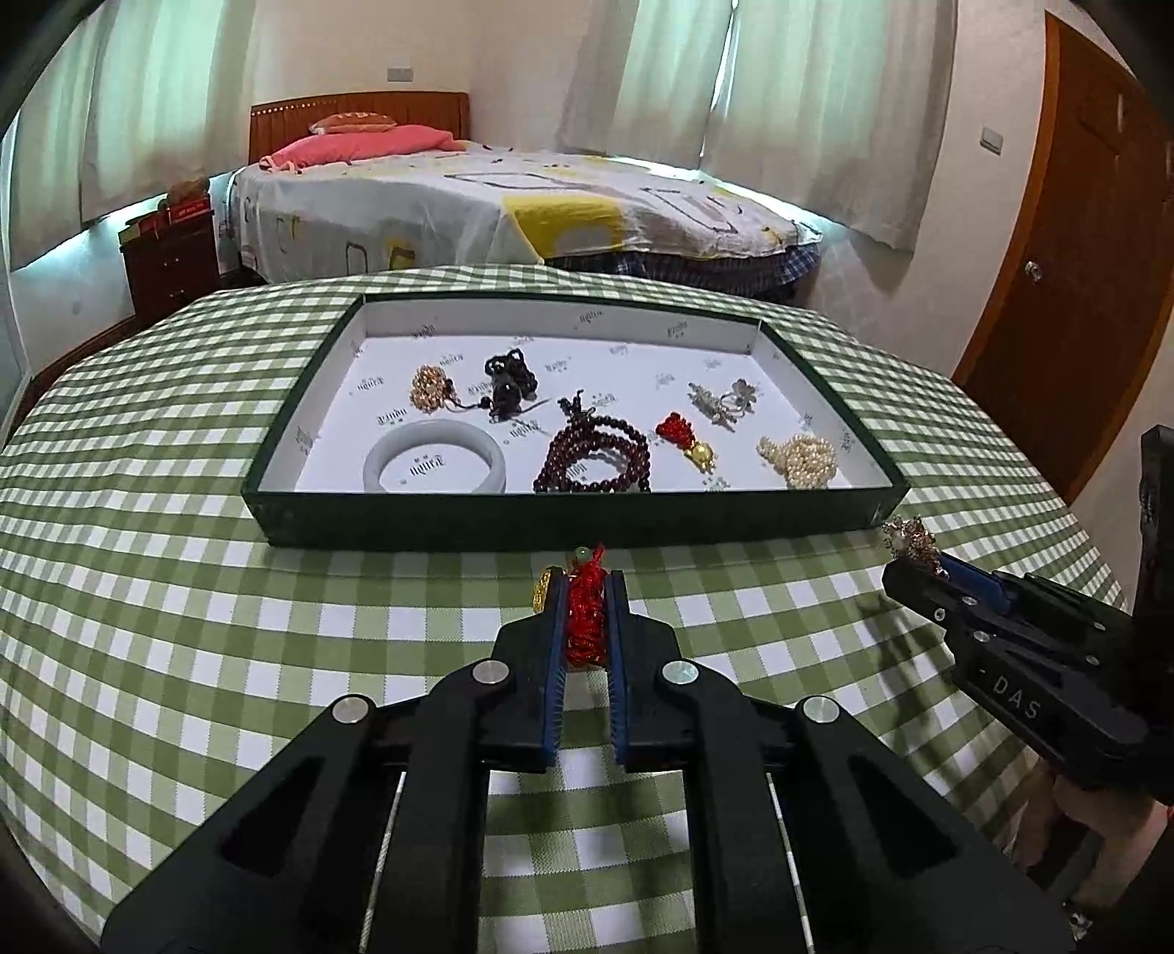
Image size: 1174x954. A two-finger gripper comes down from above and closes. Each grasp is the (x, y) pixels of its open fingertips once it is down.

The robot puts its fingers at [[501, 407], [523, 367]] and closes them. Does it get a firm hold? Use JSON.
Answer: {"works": false, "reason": "too_narrow"}

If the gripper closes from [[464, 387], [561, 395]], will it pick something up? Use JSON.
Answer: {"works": true}

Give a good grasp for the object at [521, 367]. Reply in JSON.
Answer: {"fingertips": [[473, 382], [553, 390]]}

